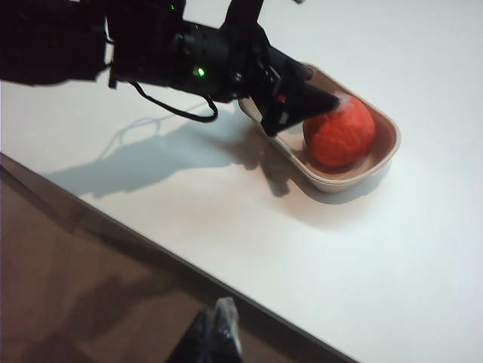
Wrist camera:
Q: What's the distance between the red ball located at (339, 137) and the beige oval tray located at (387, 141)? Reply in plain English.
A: Approximately 6.0 cm.
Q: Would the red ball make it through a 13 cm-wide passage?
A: Yes.
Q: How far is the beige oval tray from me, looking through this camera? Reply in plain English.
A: Estimated at 36.3 cm.
